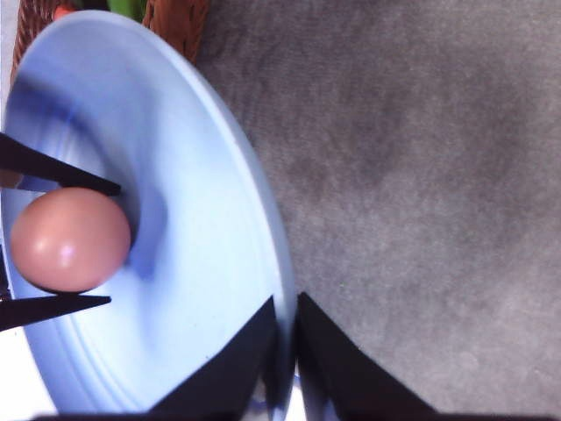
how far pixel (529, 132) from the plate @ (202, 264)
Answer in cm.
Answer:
~15.4 cm
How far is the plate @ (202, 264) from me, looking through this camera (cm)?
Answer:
Close to 15.8 cm.
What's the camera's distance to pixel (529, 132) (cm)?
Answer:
The camera is 17.8 cm from pixel (529, 132).
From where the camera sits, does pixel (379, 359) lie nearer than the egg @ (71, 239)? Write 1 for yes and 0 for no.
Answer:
0
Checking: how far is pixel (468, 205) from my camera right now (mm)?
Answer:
Roughly 192 mm from the viewpoint.
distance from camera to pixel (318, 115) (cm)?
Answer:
About 24.0 cm.
